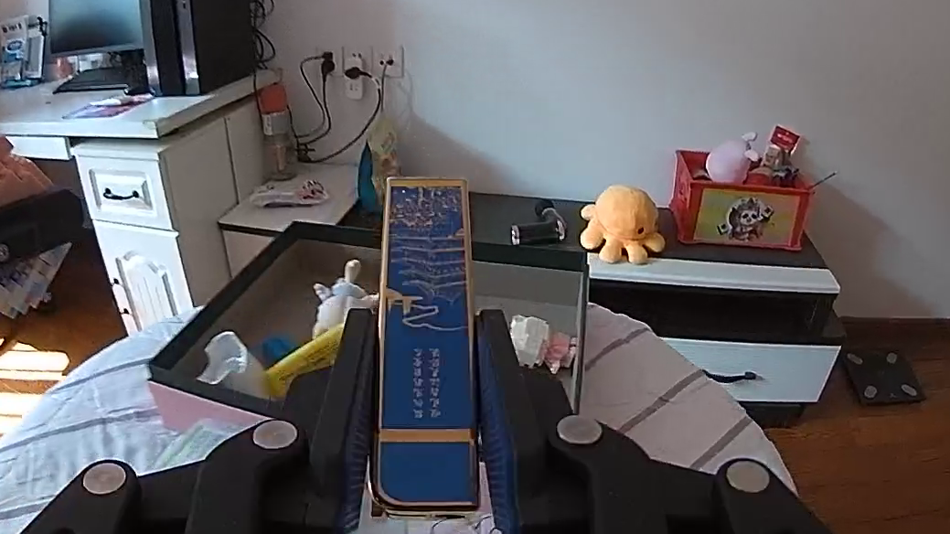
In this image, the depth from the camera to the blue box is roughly ten centimetres.
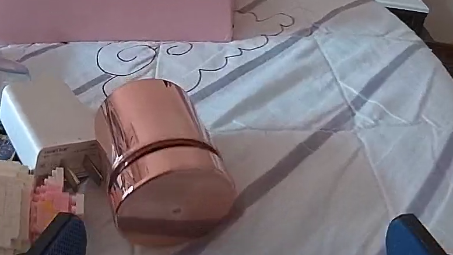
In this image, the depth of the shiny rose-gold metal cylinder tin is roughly eleven centimetres.
